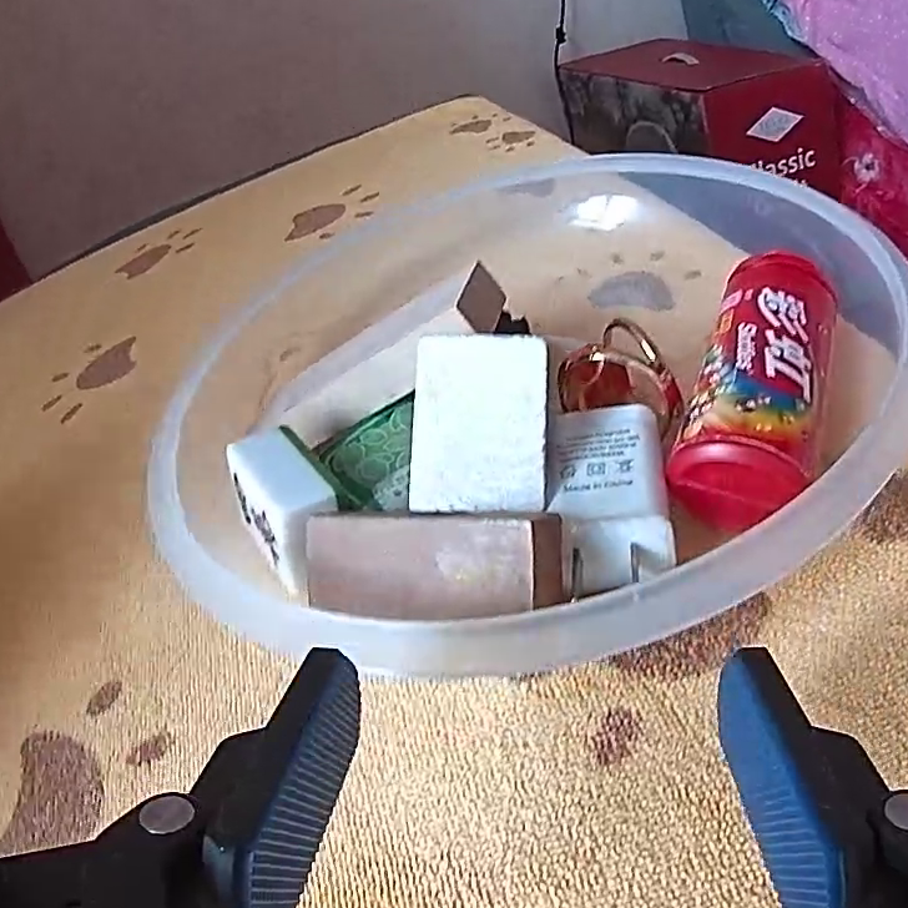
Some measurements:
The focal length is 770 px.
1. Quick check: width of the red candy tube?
about 0.031 meters
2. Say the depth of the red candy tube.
about 0.163 meters
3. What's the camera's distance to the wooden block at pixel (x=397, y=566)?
about 0.157 meters
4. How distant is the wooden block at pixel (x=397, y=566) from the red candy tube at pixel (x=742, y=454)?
about 0.077 meters
